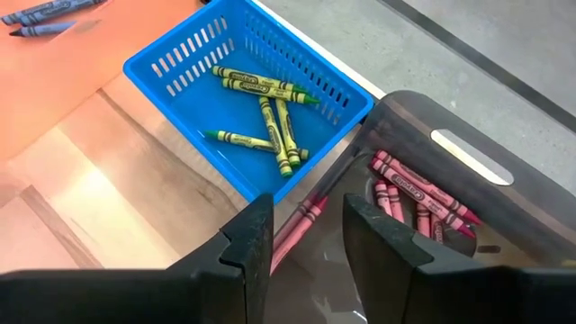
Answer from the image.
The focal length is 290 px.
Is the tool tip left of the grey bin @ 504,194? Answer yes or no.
yes
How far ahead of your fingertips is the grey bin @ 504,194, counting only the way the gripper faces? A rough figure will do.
8 cm or so.
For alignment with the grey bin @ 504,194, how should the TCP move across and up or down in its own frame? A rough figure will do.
Go 14 cm right and 3 cm down.
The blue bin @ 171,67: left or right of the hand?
Left!
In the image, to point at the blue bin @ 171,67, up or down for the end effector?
Up, in the image.
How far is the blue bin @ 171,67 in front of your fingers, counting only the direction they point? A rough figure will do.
The blue bin @ 171,67 is 15 cm ahead.
